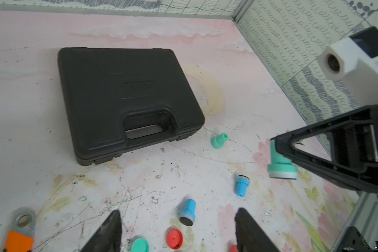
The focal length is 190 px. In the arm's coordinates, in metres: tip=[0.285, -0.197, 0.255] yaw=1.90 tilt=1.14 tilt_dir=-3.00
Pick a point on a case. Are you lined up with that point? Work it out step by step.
Case: at (122, 93)
Going straight down, the gripper lands at: (114, 247)
Offset right in the image ≈ -0.035 m (as if seen from straight overhead; perspective puts the point's pixel right of the landing spot)
Offset up in the image ≈ 0.200 m
Image right, in the arm's axes = (cos(yaw), sin(yaw)) = (cos(1.90), sin(1.90)) = (-0.323, 0.946)
Image up, in the arm's axes = (-sin(yaw), cos(yaw)) = (-0.946, -0.323)
Move = offset right * image right + offset up * image up = -0.035 * (-0.323, 0.946) + 0.200 * (-0.946, -0.323) = (-0.178, -0.098) m
New position = tip + move = (0.285, -0.197) + (-0.178, -0.098) = (0.107, -0.295) m
Distance to move = sqrt((-0.178)^2 + (-0.098)^2) = 0.203 m
Lined up (within 0.02 m)? 0.203 >= 0.02, so no
